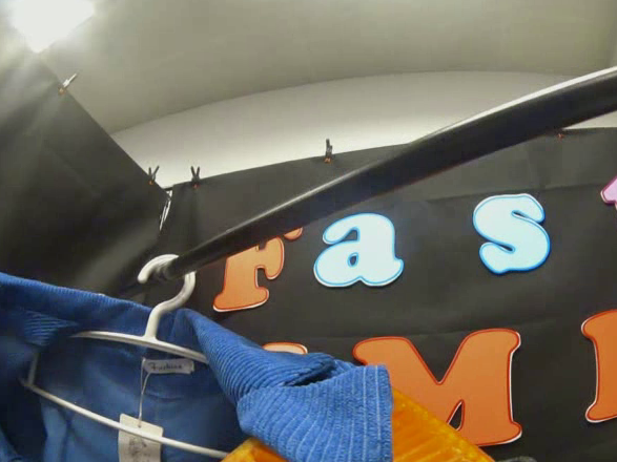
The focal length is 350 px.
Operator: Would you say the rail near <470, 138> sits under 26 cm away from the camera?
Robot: Yep.
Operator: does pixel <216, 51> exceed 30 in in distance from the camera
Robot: Yep.
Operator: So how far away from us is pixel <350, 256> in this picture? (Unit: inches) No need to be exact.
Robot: The camera is 35 in from pixel <350, 256>.
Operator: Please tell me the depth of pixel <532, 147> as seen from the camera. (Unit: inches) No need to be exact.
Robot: Close to 36 in.
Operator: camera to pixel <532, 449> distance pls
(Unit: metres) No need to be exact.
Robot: Estimated at 0.43 m.
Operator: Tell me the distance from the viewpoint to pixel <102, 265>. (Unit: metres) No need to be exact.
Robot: 1.02 m, roughly.
